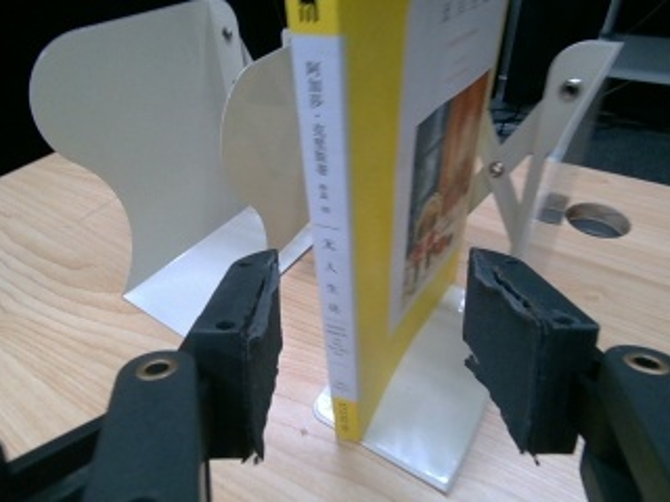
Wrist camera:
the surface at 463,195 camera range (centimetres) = 26.8
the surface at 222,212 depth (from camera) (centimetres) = 38.7
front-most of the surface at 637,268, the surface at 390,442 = surface at 390,442
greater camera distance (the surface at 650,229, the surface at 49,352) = surface at 650,229
